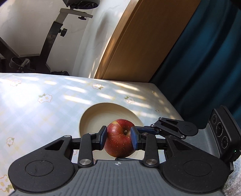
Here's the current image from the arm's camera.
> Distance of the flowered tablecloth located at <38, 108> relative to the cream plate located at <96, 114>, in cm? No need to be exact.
approx 17 cm
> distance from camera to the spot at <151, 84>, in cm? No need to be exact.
The depth is 66 cm.
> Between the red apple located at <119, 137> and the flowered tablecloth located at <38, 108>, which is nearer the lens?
The closer one is the red apple.
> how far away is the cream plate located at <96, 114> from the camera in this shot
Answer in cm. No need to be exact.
It's roughly 31 cm from the lens.
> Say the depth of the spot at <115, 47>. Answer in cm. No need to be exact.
Close to 42 cm.
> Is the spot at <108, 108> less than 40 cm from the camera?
yes
